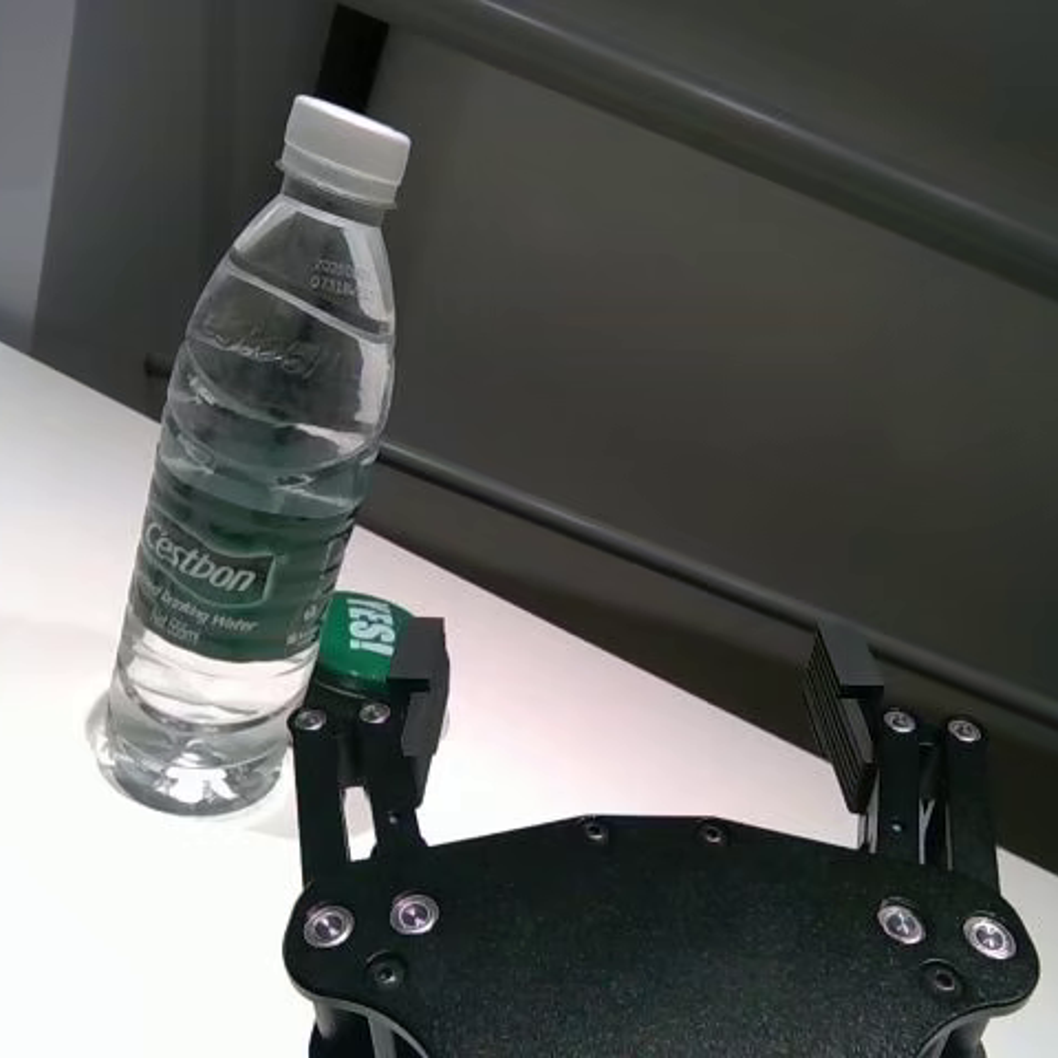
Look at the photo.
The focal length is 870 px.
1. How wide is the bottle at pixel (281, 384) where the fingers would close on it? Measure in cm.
Around 5.5 centimetres across.
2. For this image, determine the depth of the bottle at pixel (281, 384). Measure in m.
Close to 0.220 metres.
